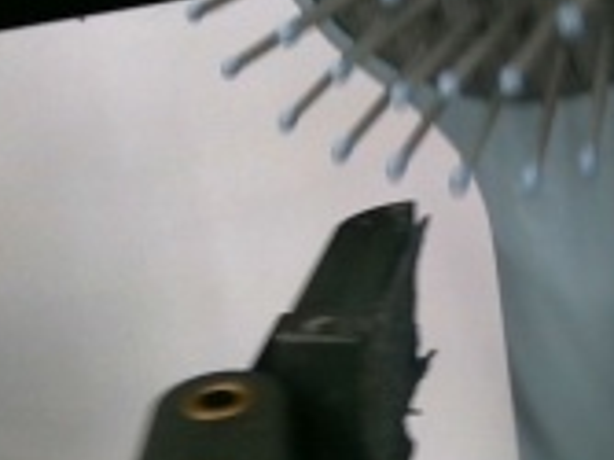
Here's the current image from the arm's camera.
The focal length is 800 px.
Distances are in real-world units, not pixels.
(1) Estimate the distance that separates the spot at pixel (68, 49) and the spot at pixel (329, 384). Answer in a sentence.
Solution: As the crow flies, the spot at pixel (68, 49) to the spot at pixel (329, 384) is 44.0 cm.
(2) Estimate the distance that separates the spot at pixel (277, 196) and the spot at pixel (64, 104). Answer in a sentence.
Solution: As the crow flies, the spot at pixel (277, 196) to the spot at pixel (64, 104) is 13.3 cm.
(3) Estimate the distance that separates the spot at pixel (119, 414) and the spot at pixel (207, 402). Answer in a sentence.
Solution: As the crow flies, the spot at pixel (119, 414) to the spot at pixel (207, 402) is 27.6 cm.
